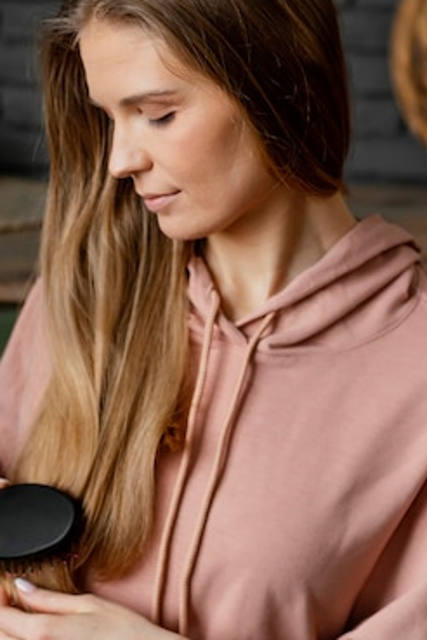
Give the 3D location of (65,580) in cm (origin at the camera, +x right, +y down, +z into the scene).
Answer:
(-13, 22, 134)

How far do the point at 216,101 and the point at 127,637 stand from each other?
434mm

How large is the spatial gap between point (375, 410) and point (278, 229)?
0.18 meters

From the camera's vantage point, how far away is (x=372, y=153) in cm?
241

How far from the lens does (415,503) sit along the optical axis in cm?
137

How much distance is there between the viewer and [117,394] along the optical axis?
1395mm

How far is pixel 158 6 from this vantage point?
120 cm

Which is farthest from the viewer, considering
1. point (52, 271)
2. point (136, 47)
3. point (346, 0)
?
point (346, 0)

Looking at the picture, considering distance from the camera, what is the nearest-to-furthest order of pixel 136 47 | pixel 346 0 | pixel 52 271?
pixel 136 47 → pixel 52 271 → pixel 346 0

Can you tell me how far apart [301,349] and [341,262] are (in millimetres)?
82

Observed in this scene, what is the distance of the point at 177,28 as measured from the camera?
119 centimetres

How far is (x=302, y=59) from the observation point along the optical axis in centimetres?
123

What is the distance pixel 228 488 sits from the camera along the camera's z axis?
1358 mm

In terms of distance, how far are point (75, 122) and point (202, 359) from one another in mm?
234

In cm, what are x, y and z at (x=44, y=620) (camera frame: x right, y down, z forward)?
(-14, 24, 128)

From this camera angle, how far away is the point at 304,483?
1.34 metres

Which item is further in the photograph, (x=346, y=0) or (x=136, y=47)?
(x=346, y=0)

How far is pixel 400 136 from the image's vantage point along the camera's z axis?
2418mm

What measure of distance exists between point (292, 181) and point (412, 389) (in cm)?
20

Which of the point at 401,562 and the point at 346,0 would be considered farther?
the point at 346,0

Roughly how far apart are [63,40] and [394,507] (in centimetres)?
48

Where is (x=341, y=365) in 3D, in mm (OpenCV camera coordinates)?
(109, 39, 1363)

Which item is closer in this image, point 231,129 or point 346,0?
point 231,129
